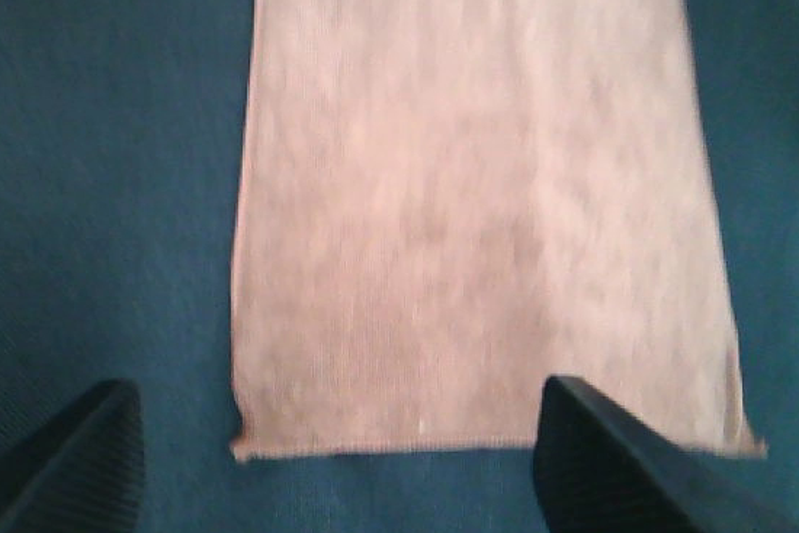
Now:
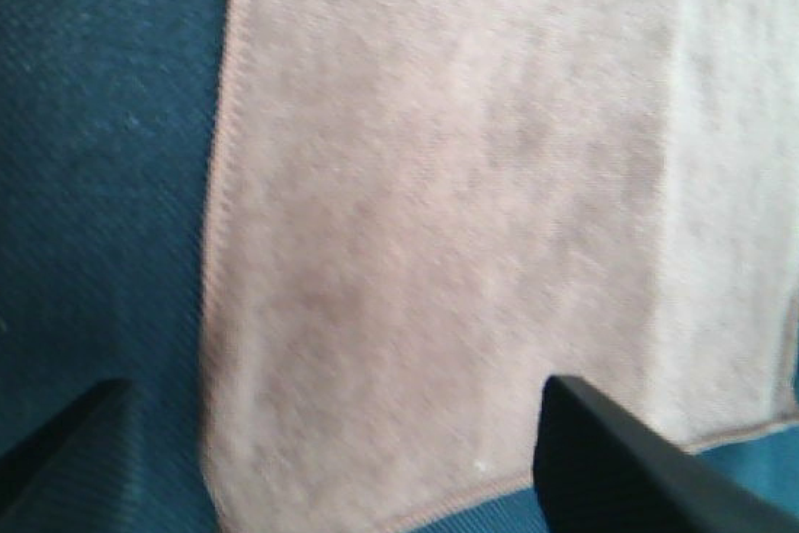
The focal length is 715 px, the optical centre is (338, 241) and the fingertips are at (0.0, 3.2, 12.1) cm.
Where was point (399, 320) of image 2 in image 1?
[351, 330]
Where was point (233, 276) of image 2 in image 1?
[246, 293]
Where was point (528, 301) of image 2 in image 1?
[446, 326]
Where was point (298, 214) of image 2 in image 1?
[282, 265]
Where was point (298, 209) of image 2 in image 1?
[282, 263]
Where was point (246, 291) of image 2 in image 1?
[254, 302]
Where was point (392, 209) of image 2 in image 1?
[341, 269]
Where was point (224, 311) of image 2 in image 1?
[242, 310]
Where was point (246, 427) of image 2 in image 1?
[256, 371]
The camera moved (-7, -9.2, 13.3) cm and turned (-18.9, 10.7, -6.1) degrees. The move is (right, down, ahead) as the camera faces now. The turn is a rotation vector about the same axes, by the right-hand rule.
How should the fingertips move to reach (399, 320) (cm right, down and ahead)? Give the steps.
Match in image 1: (351, 330)
Lens distortion: small
With the camera's turn undone = (351, 330) rotated by (18.9, -10.7, 6.1) degrees = (218, 84)
Parallax in y = 84 - 320 = -236 px
Pixels from centre = 84 - 241 = -157 px
Depth = (focal length * move down - pixels from centre * move ahead) / parallax = (715 * (-9.2) - (-157) * 13.3) / (-236) = (-6578 - (-2088.1)) / (-236) = -4489.9 / (-236) = 19.0 cm
Right of the camera = (x - centre x) * depth / focal length = (399 - 338) * 19.0 / 715 = 1.6 cm
Down from the camera = (y - centre y) * depth / focal length = (320 - 241) * 19.0 / 715 = 2.1 cm
Offset = (right, down, depth) - fingertips = (1.6, 2.1, 19.0) - (0.0, 3.2, 12.1) = (1.6, -1.1, 6.9) cm
Between the fingers? no
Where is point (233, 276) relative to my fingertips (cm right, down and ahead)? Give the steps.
Match in image 1: (246, 293)
Lens distortion: small
With the camera's turn undone = (246, 293) rotated by (18.9, -10.7, 6.1) degrees = (106, 31)
Parallax in y = 31 - 276 = -245 px
Pixels from centre = 31 - 241 = -210 px
Depth = (focal length * move down - pixels from centre * move ahead) / parallax = (715 * (-9.2) - (-210) * 13.3) / (-245) = (-6578 - (-2793)) / (-245) = -3785 / (-245) = 15.4 cm
Right of the camera = (x - centre x) * depth / focal length = (233 - 338) * 15.4 / 715 = -2.3 cm
Down from the camera = (y - centre y) * depth / focal length = (276 - 241) * 15.4 / 715 = 0.8 cm
Offset = (right, down, depth) - fingertips = (-2.3, 0.8, 15.4) - (0.0, 3.2, 12.1) = (-2.3, -2.4, 3.3) cm
Between the fingers? no
